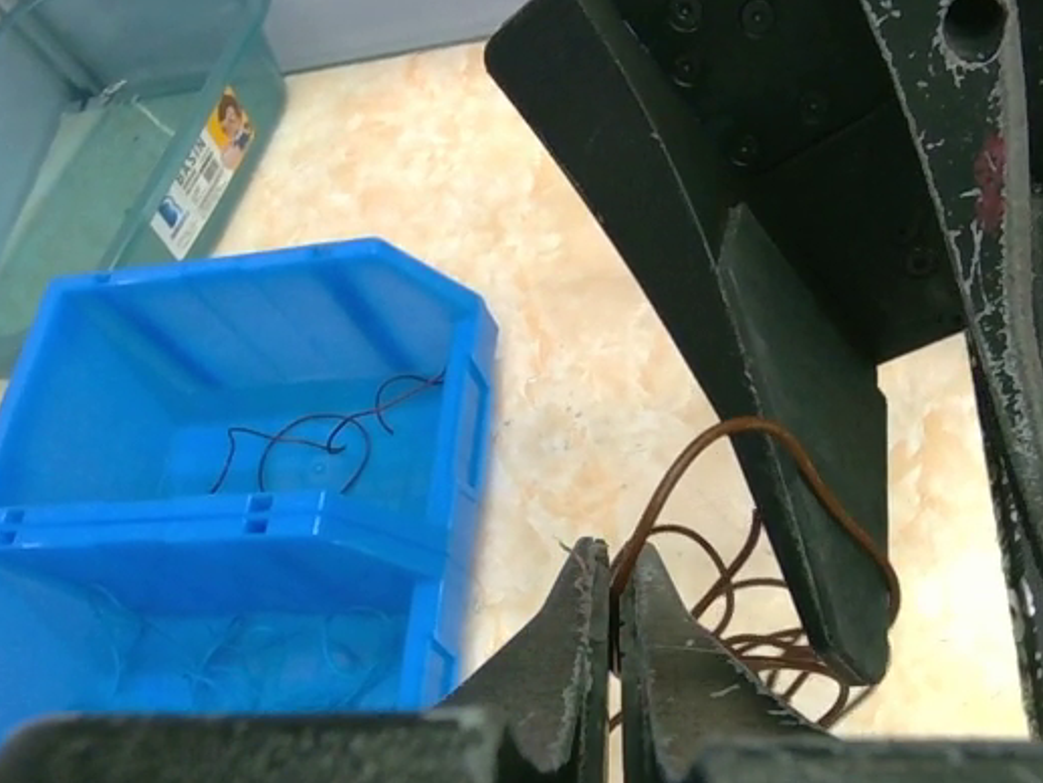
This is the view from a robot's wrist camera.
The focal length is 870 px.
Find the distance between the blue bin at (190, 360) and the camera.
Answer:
Somewhere near 54 cm.
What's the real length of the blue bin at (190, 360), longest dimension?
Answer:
I make the blue bin at (190, 360) about 25 cm.
